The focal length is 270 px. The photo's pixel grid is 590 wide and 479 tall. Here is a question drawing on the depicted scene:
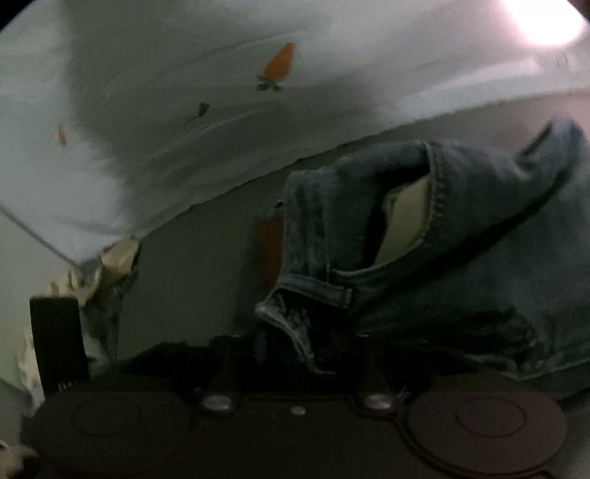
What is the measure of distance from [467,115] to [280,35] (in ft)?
0.821

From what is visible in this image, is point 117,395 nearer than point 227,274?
Yes

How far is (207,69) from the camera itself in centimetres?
27.5

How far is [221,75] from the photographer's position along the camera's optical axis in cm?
28.7

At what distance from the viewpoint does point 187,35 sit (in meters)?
0.229

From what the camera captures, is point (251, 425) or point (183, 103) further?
point (183, 103)

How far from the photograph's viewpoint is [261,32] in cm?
24.4

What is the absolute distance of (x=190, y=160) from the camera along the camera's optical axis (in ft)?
1.266

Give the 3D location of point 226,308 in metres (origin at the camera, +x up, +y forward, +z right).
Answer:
(-0.055, 0.279, -0.080)

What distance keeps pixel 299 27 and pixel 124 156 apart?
323mm

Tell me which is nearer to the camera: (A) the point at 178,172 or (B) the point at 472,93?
(B) the point at 472,93

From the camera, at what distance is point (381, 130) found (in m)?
0.327

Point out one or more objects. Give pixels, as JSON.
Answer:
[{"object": "black block", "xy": [57, 338]}]

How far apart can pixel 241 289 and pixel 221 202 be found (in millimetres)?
200

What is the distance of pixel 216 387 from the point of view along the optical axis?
0.200ft

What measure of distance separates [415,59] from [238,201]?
32.1 cm

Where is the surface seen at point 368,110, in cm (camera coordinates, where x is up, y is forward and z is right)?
(19.9, 33.0, 8.9)

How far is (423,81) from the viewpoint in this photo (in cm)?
28.0
